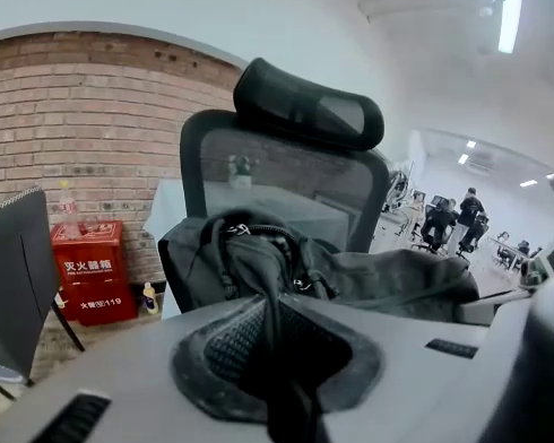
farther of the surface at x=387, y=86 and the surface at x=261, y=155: surface at x=387, y=86
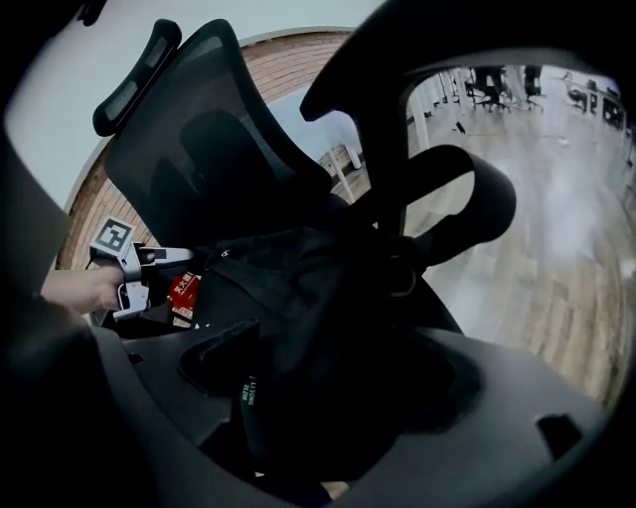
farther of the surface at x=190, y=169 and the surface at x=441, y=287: surface at x=441, y=287
